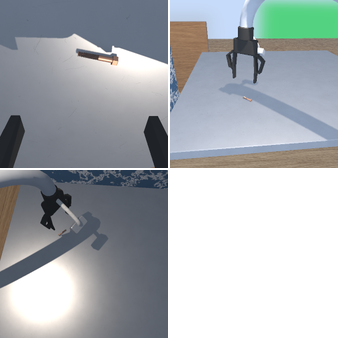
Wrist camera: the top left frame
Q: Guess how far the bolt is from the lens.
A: About 18 centimetres from the camera.
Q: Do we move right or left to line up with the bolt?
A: The bolt? right.
